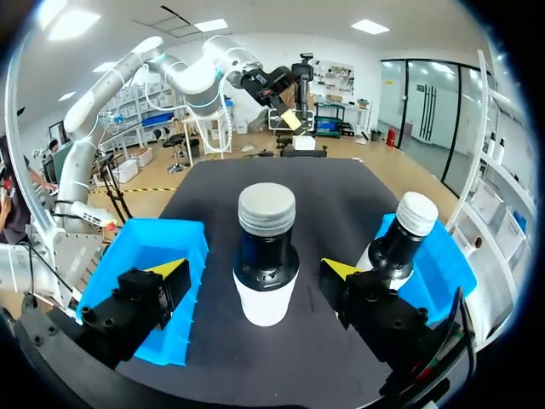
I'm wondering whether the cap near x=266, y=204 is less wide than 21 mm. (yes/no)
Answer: no
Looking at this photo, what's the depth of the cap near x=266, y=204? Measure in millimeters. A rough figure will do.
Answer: 115
